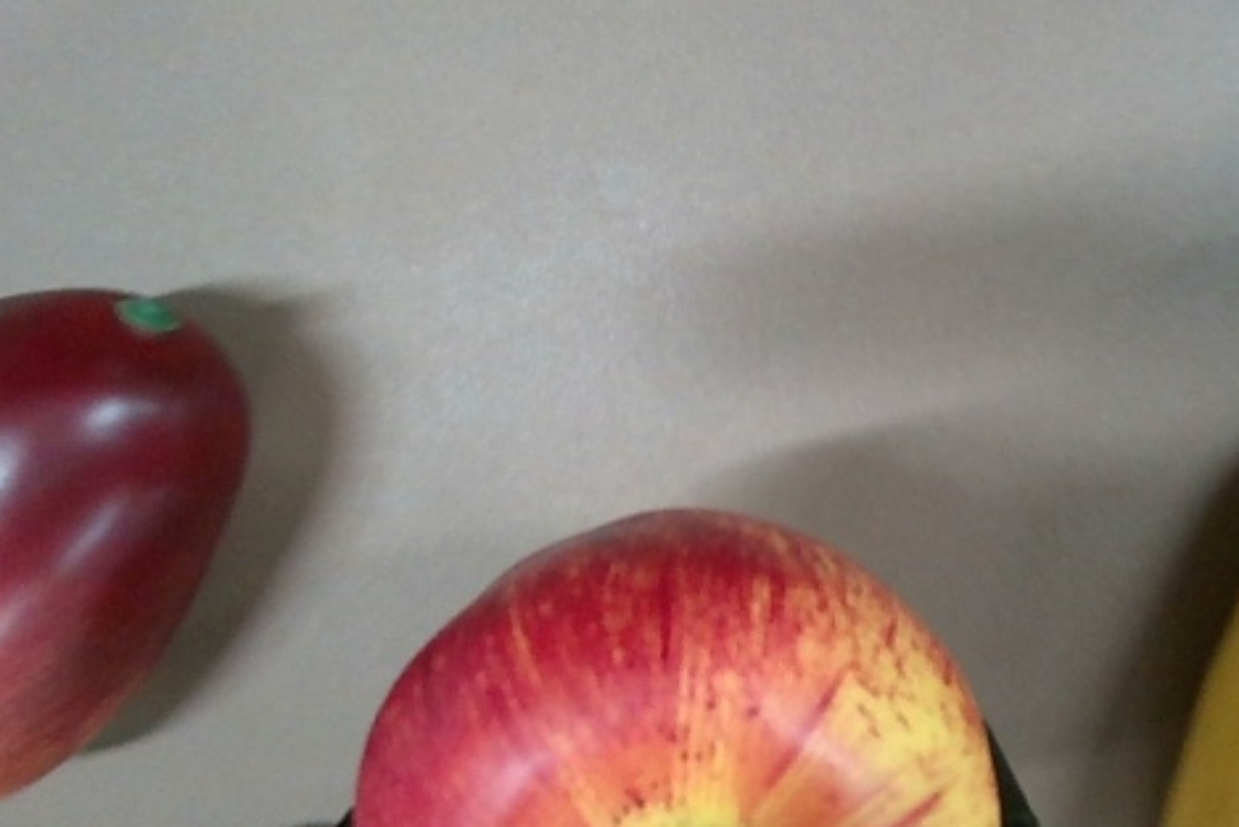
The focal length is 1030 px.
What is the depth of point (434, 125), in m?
0.206
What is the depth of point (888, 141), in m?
0.201
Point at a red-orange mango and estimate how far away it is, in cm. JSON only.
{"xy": [48, 527], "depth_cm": 16.7}
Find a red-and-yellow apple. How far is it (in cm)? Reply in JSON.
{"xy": [685, 775], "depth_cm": 10.0}
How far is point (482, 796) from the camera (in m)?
0.100
